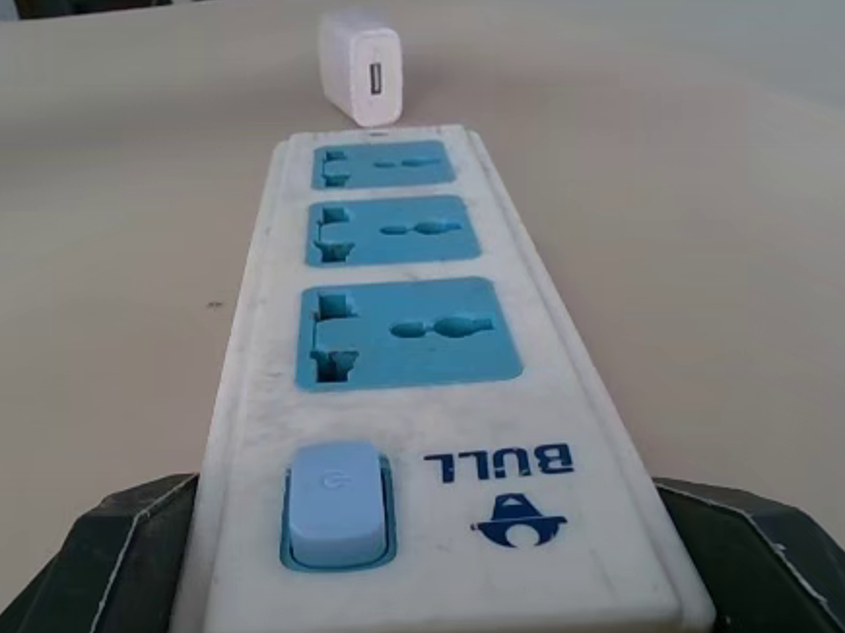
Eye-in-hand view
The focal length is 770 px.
### If they were exactly equal in size, which would fill more of the frame: the blue button at column 335, row 511 or the white charger at column 360, row 49?
the blue button

### Using a depth slice that isolates whichever of the white charger at column 360, row 49 and the blue button at column 335, row 511 is nearer, would the slice contain the blue button at column 335, row 511?
yes

